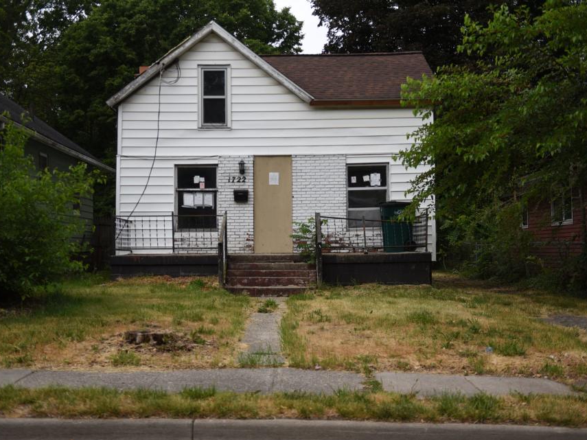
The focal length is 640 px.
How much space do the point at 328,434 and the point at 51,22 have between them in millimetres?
36355

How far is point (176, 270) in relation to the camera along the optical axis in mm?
14846

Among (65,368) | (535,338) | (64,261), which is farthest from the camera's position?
(64,261)

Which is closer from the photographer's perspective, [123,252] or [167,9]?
[123,252]

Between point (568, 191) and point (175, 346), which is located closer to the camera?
point (175, 346)

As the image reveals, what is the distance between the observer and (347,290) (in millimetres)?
13322

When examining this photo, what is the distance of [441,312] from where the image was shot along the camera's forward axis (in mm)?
10097

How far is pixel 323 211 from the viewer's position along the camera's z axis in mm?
16053

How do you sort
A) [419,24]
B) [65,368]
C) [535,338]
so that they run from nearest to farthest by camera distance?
[65,368] < [535,338] < [419,24]

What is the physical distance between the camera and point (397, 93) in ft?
53.8

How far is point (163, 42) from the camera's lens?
31.7 meters

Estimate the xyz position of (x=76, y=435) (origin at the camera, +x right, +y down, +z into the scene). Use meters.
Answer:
(-1.66, 1.65, 4.92)

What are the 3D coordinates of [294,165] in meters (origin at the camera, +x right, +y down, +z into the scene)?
(0.02, -1.36, 16.19)

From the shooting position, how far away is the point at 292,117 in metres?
16.3

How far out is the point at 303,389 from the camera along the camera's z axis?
5.97 metres

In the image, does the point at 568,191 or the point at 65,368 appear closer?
the point at 65,368

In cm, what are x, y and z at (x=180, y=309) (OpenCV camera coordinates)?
(-179, 142, 1020)

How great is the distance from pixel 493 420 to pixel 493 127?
23.9 ft

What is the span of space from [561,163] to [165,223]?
9013 millimetres

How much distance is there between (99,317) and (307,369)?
377 centimetres

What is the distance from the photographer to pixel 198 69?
16.2 meters

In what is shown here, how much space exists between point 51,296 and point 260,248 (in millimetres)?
6121

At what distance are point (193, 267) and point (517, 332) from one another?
8182 millimetres
